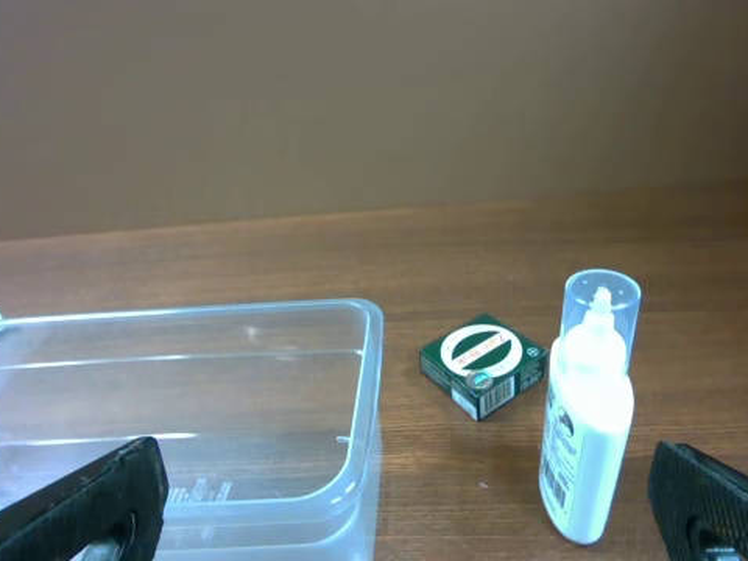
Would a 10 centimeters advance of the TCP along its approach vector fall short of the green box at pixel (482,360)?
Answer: yes
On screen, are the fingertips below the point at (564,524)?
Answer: no
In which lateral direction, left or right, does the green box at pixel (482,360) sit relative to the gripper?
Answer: right
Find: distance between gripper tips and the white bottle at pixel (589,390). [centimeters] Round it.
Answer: 14 centimeters
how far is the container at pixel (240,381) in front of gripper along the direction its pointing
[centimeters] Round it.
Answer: 24 centimeters
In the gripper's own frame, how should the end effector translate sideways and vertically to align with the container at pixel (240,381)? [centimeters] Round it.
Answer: left by 14 centimeters; down by 16 centimeters
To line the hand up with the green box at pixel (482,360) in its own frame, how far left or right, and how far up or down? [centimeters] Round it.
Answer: right by 4 centimeters; down by 12 centimeters
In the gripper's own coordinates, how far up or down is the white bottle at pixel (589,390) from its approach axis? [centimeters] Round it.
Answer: down by 6 centimeters
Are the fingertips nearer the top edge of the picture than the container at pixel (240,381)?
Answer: no
